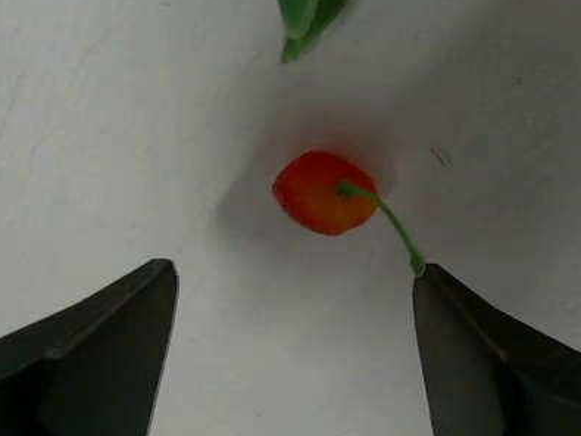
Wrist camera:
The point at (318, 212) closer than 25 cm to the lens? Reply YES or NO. YES
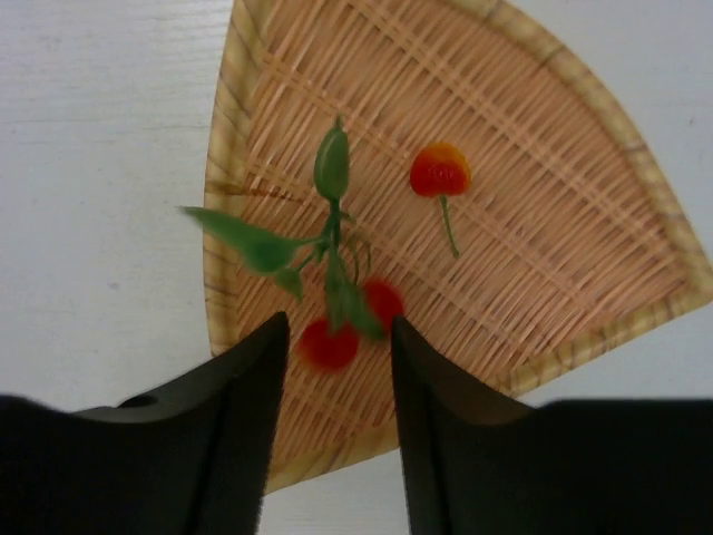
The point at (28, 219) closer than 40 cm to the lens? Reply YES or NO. YES
